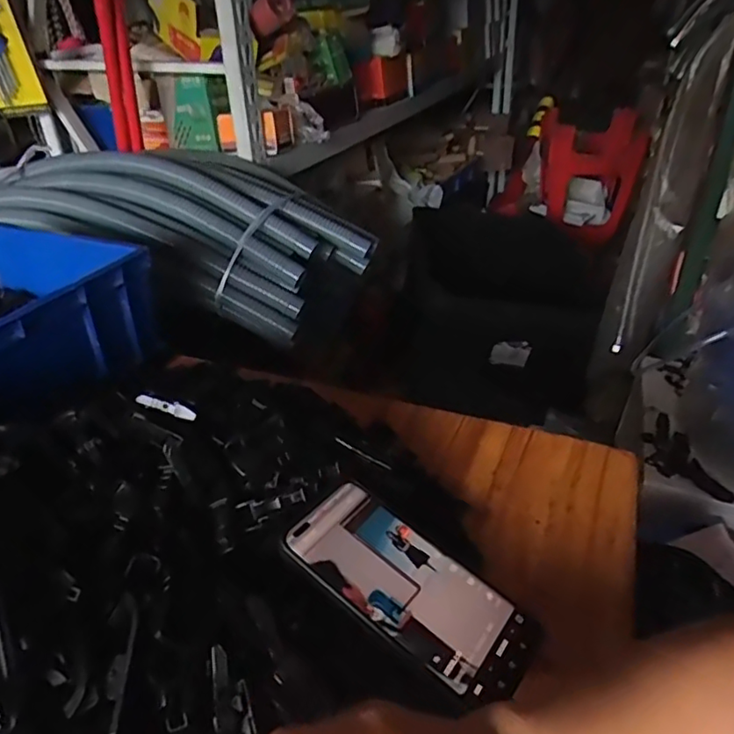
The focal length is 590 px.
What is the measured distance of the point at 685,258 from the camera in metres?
1.141

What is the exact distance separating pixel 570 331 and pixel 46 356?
0.980 m

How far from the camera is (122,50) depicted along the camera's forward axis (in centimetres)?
93.7

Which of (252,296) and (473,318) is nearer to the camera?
(252,296)

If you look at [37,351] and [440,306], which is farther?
[440,306]

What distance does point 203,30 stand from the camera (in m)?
1.028

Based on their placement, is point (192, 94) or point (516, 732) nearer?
point (516, 732)

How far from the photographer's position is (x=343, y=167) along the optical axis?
1.347 m

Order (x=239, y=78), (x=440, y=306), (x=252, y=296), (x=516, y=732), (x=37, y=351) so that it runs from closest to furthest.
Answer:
1. (x=516, y=732)
2. (x=37, y=351)
3. (x=252, y=296)
4. (x=239, y=78)
5. (x=440, y=306)

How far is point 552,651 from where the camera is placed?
0.355 metres

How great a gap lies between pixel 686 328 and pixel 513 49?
1751mm

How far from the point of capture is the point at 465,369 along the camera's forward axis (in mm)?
1410

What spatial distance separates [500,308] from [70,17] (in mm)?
1597

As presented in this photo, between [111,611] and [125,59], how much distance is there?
923 millimetres

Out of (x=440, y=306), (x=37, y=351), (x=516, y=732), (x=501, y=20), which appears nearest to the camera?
(x=516, y=732)

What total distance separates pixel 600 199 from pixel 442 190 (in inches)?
36.72

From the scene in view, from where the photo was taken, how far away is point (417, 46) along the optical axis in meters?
1.682

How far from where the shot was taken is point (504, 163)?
7.622 feet

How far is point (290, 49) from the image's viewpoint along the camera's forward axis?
109.9 cm

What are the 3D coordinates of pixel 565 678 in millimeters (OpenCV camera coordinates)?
(115, 179, 338)

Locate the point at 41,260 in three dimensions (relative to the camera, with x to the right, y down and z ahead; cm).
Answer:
(-38.1, -12.5, 68.8)

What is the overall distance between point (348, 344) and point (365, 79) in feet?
2.098

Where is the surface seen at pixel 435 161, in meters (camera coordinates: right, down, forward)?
(0.237, -0.704, 2.018)
